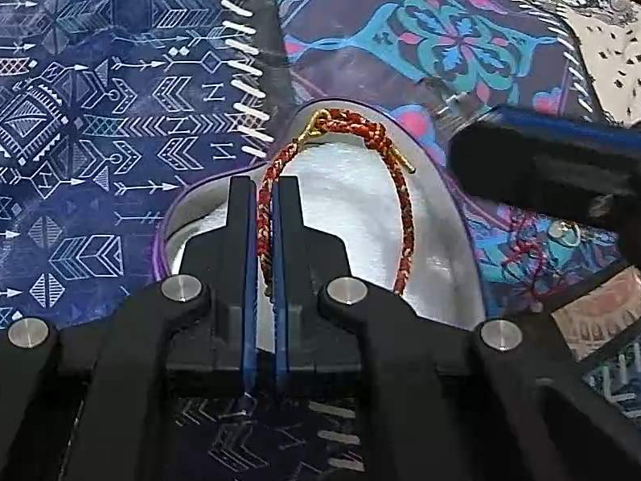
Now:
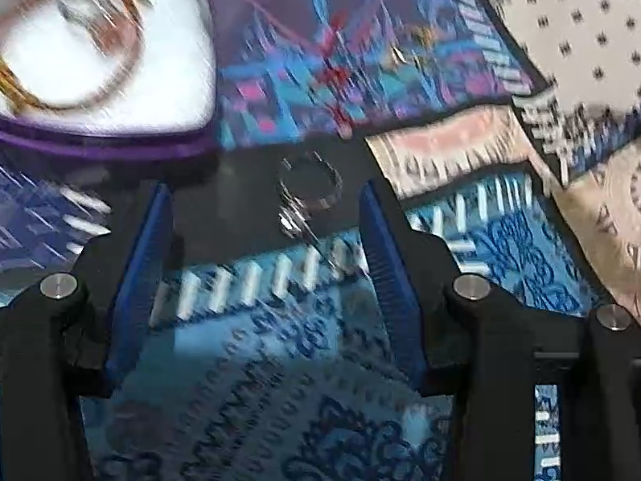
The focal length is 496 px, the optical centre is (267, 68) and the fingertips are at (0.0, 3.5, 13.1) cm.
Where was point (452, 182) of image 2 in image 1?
[613, 340]
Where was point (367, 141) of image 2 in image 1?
[552, 313]
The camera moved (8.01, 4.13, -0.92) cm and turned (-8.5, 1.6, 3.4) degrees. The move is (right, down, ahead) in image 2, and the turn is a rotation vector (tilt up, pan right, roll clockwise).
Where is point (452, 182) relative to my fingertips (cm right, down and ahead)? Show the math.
Same point in image 1: (613, 340)
Lens distortion: too large to triangulate
Estimated depth ≈ 18.0 cm
Right of the camera ≈ 7.2 cm
Down from the camera ≈ 4.4 cm
From the fingertips = (right, down, depth) − fingertips = (7.2, 4.4, 18.0) − (0.0, 3.5, 13.1) = (7.2, 0.9, 4.9) cm
Is that point where the fingertips would close? no
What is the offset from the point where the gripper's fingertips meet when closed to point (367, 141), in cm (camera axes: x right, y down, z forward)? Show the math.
Same point in image 1: (552, 313)
Lens distortion: too large to triangulate
Estimated depth ≈ 18.7 cm
Right of the camera = (x − centre x) × depth / focal length = (367 − 267) × 18.7 / 496 = 3.8 cm
Down from the camera = (y − centre y) × depth / focal length = (141 − 68) × 18.7 / 496 = 2.8 cm
From the fingertips = (right, down, depth) − fingertips = (3.8, 2.8, 18.7) − (0.0, 3.5, 13.1) = (3.8, -0.7, 5.6) cm
Is that point where the fingertips would close? no
